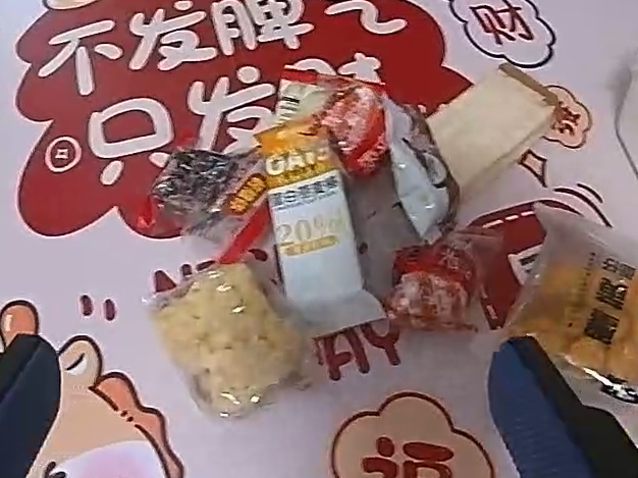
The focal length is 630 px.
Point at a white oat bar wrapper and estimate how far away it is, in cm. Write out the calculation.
Location: (313, 232)
Opposite edges: (283, 121), (339, 329)
Apparent size = √((339 − 283)² + (329 − 121)²) = 215 px
True size ≈ 12.1 cm
Depth = focal length × true size ÷ apparent size = 630 × 12.1 ÷ 215 = 35.5 cm
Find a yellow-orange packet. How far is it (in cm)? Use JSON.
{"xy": [593, 314], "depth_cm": 27.8}
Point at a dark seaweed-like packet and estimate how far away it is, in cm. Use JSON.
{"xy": [196, 187], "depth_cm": 36.2}
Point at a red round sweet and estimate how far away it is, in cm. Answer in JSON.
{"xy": [435, 288], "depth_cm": 30.9}
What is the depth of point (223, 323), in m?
0.31
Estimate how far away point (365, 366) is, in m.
0.32
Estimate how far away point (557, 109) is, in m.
0.40
